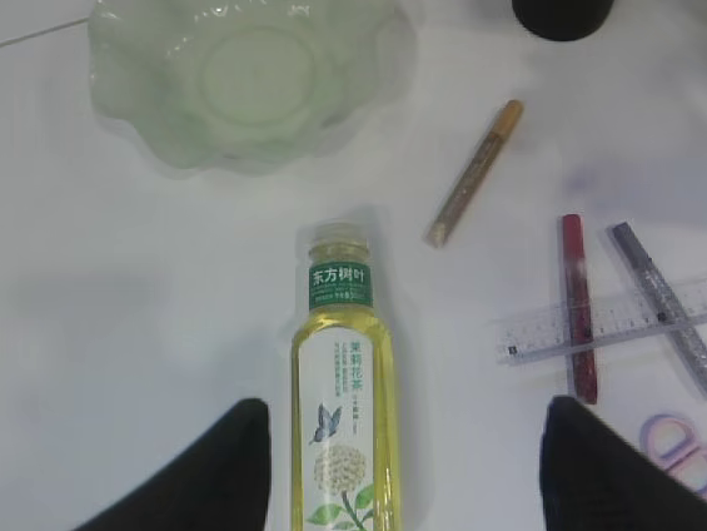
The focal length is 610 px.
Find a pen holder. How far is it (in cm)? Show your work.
Position in the image: (563, 16)
Edge pixels: (518, 20), (605, 20)
Size in pixels = 605 − 518 = 87 px
Actual size ≈ 6.6 cm
Distance = focal length × actual size ÷ size in pixels = 610 × 6.6 ÷ 87 = 46.3 cm
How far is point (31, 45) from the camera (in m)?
0.504
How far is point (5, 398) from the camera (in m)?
0.416
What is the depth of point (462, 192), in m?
0.441
